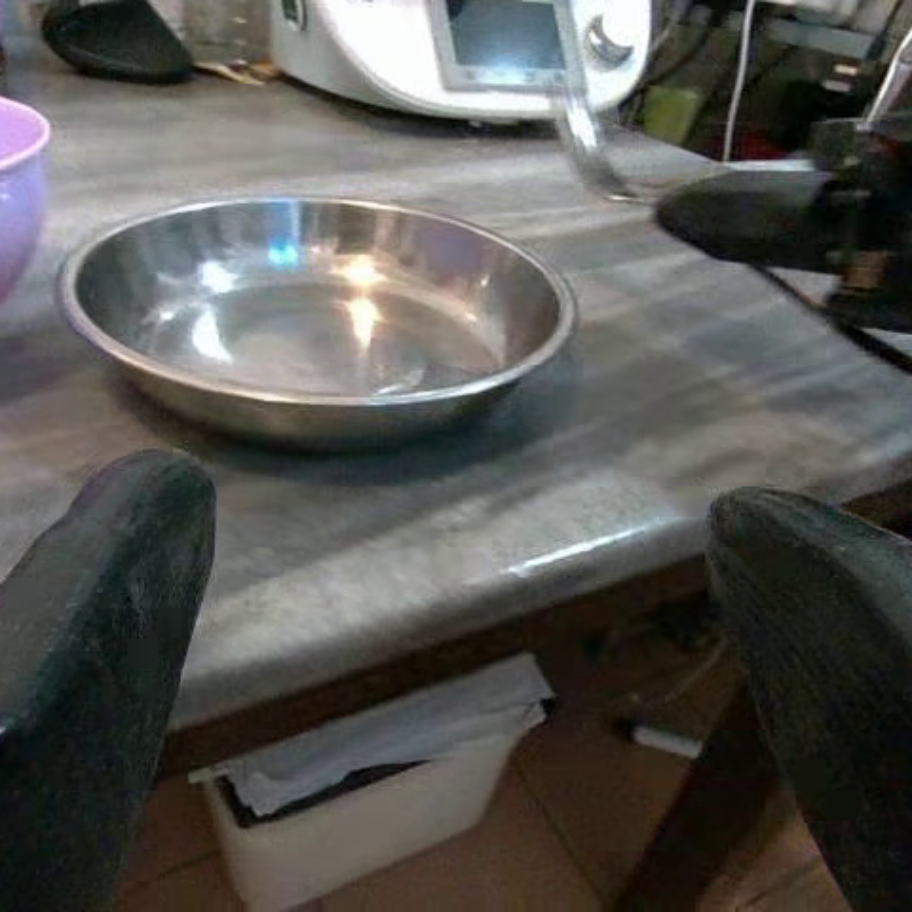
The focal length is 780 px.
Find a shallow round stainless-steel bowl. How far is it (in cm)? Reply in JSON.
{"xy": [318, 323], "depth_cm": 27.8}
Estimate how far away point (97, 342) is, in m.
0.202
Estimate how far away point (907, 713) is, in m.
0.064
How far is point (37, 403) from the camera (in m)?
0.229
